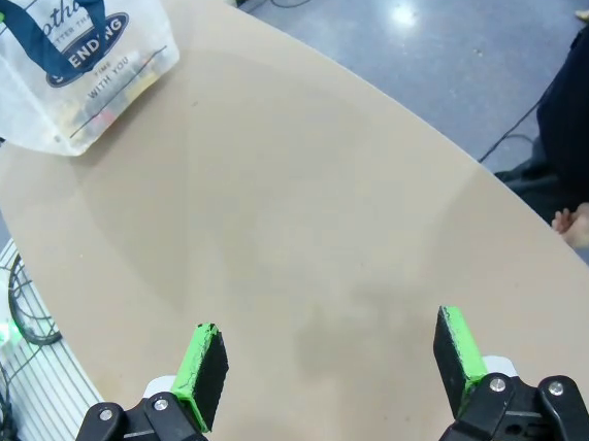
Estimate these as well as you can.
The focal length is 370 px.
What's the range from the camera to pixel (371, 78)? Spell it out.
one hundred fifty-two centimetres
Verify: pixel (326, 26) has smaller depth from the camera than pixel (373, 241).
nope
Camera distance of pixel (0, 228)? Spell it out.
one hundred fifty-seven centimetres
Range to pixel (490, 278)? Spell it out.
forty-two centimetres
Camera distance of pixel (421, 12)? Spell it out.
one hundred fifty-eight centimetres
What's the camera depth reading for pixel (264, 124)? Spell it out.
fifty-two centimetres
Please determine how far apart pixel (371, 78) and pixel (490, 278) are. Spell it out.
one hundred thirty centimetres
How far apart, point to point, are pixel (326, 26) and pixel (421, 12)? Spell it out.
forty-eight centimetres
